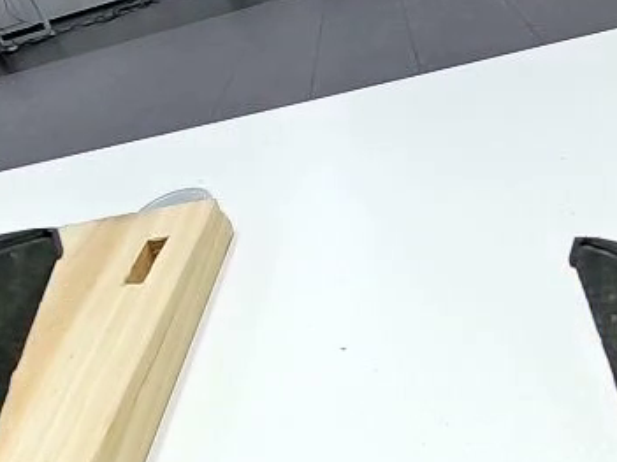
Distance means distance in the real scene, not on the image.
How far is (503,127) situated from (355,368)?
191 mm

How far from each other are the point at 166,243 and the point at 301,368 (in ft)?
0.372

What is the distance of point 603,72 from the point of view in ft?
1.122

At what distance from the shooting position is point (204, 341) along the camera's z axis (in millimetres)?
249

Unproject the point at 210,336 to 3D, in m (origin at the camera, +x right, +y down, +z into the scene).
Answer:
(-0.046, 0.049, 0.251)

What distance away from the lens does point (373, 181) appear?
31.8 cm

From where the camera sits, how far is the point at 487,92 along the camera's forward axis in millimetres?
368

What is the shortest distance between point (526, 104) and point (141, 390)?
0.281 meters

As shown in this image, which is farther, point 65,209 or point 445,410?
point 65,209

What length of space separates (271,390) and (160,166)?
0.848ft

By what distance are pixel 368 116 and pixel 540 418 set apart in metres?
0.261

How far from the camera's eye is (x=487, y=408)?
0.601ft

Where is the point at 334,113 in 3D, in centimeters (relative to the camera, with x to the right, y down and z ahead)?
(2.1, -9.2, 41.0)

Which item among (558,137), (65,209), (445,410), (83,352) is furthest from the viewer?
(65,209)

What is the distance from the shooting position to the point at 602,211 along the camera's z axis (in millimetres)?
242

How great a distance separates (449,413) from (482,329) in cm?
3.9

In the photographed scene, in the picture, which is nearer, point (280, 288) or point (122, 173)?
point (280, 288)

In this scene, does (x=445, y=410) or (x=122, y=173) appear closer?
(x=445, y=410)

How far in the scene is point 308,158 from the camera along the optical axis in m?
0.364

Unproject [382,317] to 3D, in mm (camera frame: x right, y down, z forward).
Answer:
(32, 37, 229)

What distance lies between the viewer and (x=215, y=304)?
268 millimetres

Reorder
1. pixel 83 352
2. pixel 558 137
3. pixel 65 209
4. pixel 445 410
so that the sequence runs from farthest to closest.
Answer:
pixel 65 209 > pixel 558 137 > pixel 83 352 > pixel 445 410

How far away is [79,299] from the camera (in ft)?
0.883
